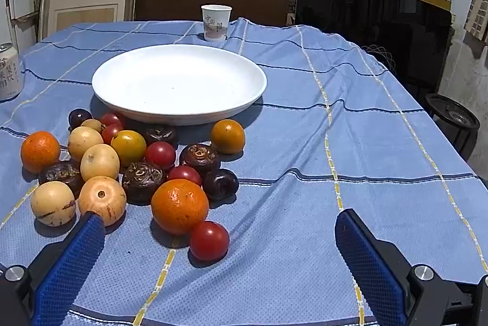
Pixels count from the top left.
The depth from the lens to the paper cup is 63 centimeters.
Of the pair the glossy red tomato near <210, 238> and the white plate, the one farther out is the white plate.
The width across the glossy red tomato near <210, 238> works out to 3 centimeters.
